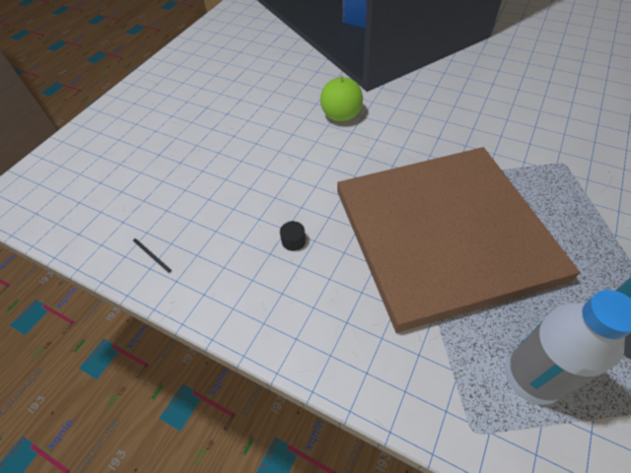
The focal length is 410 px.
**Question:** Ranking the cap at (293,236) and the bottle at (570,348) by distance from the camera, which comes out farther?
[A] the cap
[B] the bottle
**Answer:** [A] the cap

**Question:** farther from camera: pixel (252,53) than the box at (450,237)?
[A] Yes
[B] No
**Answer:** [A] Yes

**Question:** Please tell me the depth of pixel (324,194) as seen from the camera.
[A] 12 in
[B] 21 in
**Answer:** [B] 21 in

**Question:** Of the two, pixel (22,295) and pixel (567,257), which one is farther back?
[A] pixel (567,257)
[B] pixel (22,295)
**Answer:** [B] pixel (22,295)

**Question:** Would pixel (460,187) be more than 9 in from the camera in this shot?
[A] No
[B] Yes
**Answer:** [B] Yes

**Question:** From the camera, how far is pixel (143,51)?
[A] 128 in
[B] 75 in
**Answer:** [B] 75 in

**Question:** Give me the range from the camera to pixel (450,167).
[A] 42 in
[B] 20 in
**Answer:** [B] 20 in

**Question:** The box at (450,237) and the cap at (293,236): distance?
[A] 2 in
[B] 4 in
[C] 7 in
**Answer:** [C] 7 in

